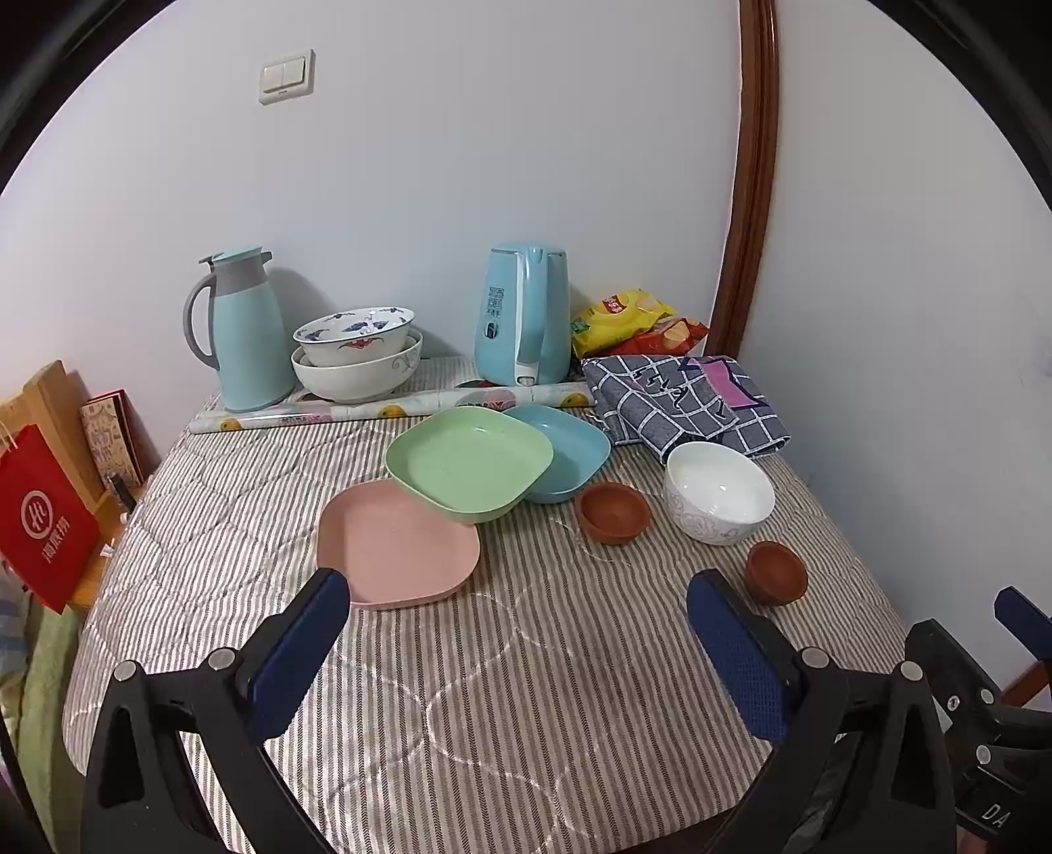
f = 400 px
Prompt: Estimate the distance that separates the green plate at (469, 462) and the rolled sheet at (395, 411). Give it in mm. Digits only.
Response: 164

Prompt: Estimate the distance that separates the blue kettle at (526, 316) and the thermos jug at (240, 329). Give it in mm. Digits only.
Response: 399

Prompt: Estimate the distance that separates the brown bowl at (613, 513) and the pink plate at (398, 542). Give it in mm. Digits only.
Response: 210

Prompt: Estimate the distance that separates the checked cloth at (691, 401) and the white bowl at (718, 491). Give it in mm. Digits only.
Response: 164

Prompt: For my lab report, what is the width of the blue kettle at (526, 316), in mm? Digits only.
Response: 128

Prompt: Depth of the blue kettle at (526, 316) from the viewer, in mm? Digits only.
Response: 462

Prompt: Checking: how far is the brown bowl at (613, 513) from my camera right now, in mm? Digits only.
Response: 394

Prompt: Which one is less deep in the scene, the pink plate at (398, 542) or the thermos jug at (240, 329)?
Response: pink plate

